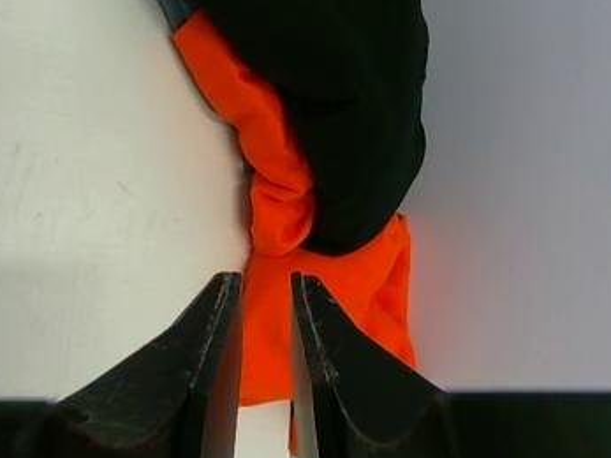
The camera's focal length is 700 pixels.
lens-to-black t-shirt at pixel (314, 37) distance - 0.354 m
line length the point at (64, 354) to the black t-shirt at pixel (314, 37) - 0.199 m
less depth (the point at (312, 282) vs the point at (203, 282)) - the point at (312, 282)
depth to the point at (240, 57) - 0.371 m
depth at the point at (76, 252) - 0.328 m
